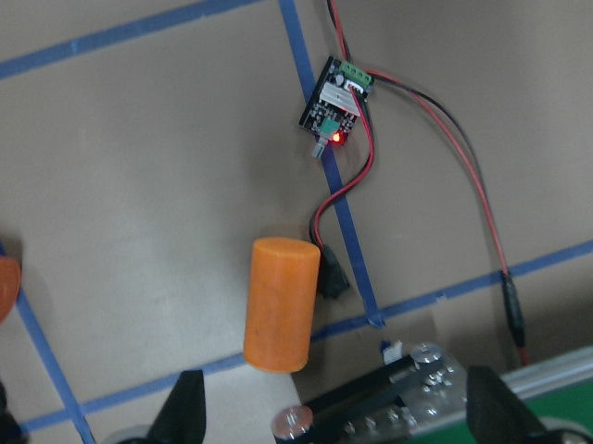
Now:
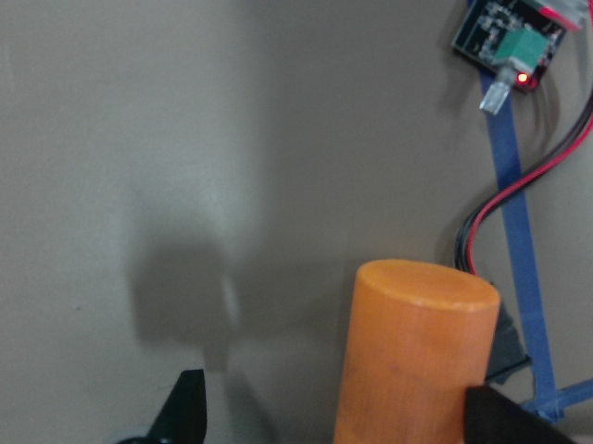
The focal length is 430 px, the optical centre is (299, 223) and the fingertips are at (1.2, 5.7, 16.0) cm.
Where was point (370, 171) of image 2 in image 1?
[262, 187]
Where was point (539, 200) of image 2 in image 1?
[354, 200]
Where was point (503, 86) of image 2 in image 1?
[320, 145]
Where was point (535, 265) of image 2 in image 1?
[355, 237]
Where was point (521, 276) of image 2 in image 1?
[349, 242]
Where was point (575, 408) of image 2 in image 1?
[391, 320]
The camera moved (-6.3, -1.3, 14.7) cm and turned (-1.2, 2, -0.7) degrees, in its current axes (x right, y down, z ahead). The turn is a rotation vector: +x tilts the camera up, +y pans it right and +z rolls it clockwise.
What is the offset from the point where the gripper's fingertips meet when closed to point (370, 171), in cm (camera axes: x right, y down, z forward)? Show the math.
Same point in image 1: (262, 187)
Lens distortion: small
Corrected for the turn = (262, 187) rotated by (1.2, -2, 0.7) degrees = (247, 177)
Disparity in x = 247 − 370 = -123 px
Pixels from centre = 247 − 299 = -52 px
Depth = (focal length × move right − pixels from centre × move ahead) ÷ disparity = (430 × (-6.3) − (-52) × 14.7) ÷ (-123) = (-2709 − (-764.4)) ÷ (-123) = -1944.6 ÷ (-123) = 15.8 cm
Right of the camera = (x − centre x) × depth ÷ focal length = (370 − 299) × 15.8 ÷ 430 = 2.6 cm
Down from the camera = (y − centre y) × depth ÷ focal length = (171 − 223) × 15.8 ÷ 430 = -1.9 cm
Offset = (right, down, depth) − fingertips = (2.6, -1.9, 15.8) − (1.2, 5.7, 16.0) = (1.4, -7.6, -0.2) cm
Is that point where the fingertips would close? no
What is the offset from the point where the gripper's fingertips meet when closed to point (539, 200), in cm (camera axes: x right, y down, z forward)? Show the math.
Same point in image 1: (354, 200)
Lens distortion: small
Corrected for the turn = (354, 200) rotated by (1.2, -2, 0.7) degrees = (339, 192)
Disparity in x = 339 − 539 = -200 px
Pixels from centre = 339 − 299 = 40 px
Depth = (focal length × move right − pixels from centre × move ahead) ÷ disparity = (430 × (-6.3) − 40 × 14.7) ÷ (-200) = (-2709 − 588) ÷ (-200) = -3297 ÷ (-200) = 16.5 cm
Right of the camera = (x − centre x) × depth ÷ focal length = (539 − 299) × 16.5 ÷ 430 = 9.2 cm
Down from the camera = (y − centre y) × depth ÷ focal length = (200 − 223) × 16.5 ÷ 430 = -0.9 cm
Offset = (right, down, depth) − fingertips = (9.2, -0.9, 16.5) − (1.2, 5.7, 16.0) = (8.0, -6.6, 0.5) cm
Is that point where the fingertips would close? no
